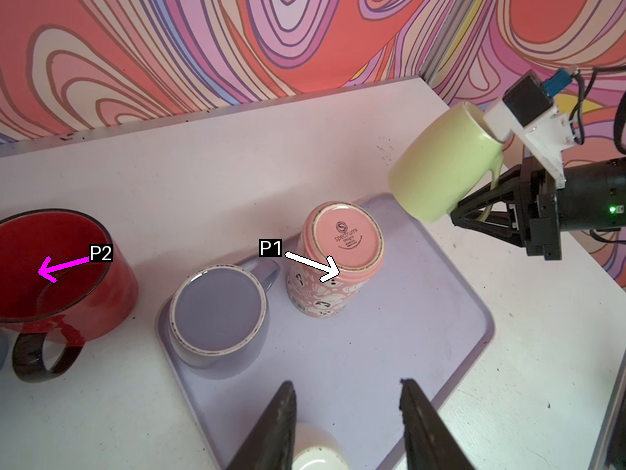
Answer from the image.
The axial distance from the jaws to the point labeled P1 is 15.0 centimeters.
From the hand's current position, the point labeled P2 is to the left.
